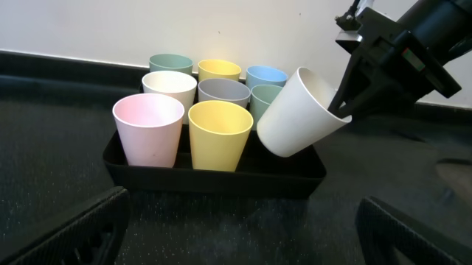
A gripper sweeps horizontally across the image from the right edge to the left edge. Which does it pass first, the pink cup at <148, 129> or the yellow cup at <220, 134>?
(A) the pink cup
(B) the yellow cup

B

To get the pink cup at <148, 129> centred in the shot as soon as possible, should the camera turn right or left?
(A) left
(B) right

A

